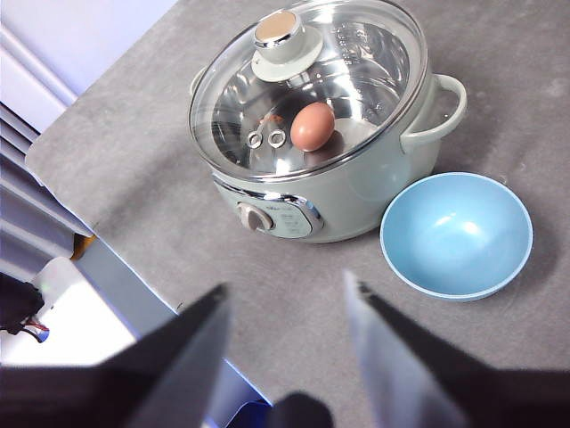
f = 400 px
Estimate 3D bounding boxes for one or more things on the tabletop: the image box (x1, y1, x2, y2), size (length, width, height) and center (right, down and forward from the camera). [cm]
1. light blue bowl: [380, 172, 533, 301], [11.6, 10.9, 5.3], [15.4, 2.5, 36.4] cm

